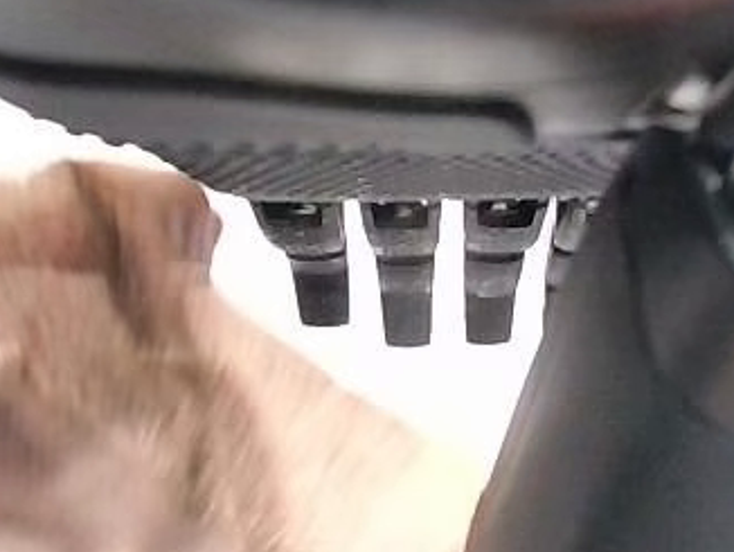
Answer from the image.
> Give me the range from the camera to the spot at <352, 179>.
The camera is 8.3 centimetres from the spot at <352, 179>.
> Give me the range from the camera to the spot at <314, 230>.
The camera is 13.8 centimetres from the spot at <314, 230>.
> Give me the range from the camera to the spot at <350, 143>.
The camera is 7.2 centimetres from the spot at <350, 143>.
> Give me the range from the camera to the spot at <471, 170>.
The camera is 7.7 centimetres from the spot at <471, 170>.
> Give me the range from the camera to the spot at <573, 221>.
The camera is 12.7 centimetres from the spot at <573, 221>.
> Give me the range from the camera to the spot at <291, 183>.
The camera is 8.6 centimetres from the spot at <291, 183>.
